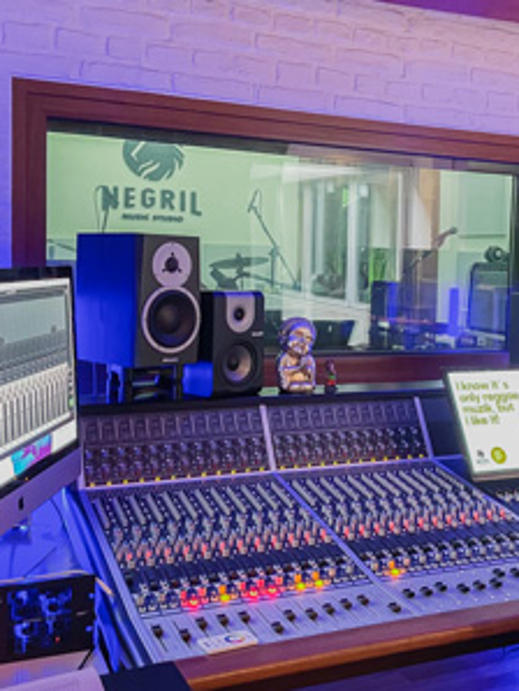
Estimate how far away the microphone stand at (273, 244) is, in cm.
442.4
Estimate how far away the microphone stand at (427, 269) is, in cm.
403.9
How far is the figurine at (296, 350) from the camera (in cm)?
262.9
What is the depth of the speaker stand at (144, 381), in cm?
249.6
